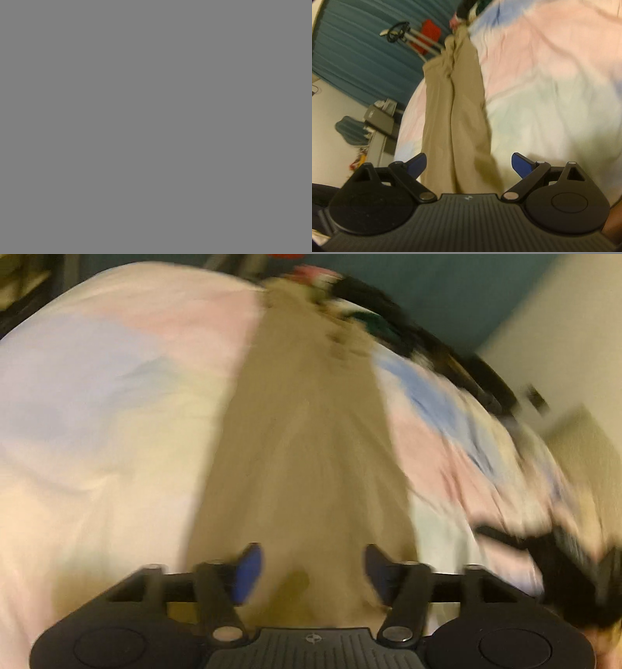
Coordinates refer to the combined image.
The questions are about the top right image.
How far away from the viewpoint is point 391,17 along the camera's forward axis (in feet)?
3.641

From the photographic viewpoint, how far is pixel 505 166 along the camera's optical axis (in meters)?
0.199

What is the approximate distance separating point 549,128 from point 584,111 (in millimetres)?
53

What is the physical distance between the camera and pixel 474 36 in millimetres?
450

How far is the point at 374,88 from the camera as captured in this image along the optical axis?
1720mm

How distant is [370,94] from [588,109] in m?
2.333

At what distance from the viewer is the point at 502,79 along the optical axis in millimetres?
269

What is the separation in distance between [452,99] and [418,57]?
1.489 metres

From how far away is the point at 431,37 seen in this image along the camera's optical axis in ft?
3.639

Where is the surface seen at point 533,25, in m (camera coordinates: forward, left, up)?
(0.249, -0.145, 0.215)

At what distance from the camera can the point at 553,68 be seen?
0.185m

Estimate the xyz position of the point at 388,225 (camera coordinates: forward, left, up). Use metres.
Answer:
(0.037, 0.031, -0.040)

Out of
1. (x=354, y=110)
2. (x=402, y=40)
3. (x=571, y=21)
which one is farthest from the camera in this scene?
(x=354, y=110)

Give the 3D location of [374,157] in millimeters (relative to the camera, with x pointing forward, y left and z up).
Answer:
(1121, 898, -347)

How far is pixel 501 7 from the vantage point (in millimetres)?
393

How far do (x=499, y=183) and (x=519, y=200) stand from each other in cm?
15.0

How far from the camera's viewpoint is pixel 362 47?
1245 mm

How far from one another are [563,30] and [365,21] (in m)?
1.895

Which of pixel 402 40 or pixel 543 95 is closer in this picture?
pixel 543 95

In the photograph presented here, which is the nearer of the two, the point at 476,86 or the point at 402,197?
the point at 402,197

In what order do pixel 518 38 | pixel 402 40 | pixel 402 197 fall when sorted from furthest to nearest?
pixel 402 40, pixel 518 38, pixel 402 197

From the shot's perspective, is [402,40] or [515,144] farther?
[402,40]

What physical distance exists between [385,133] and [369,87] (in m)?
0.962
